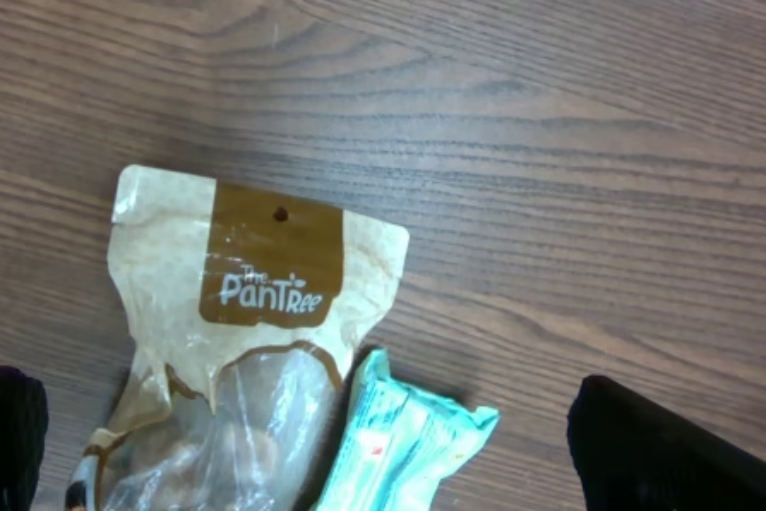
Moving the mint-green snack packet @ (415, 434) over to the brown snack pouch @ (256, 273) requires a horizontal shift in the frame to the left.
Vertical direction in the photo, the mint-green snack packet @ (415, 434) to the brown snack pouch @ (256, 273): up.
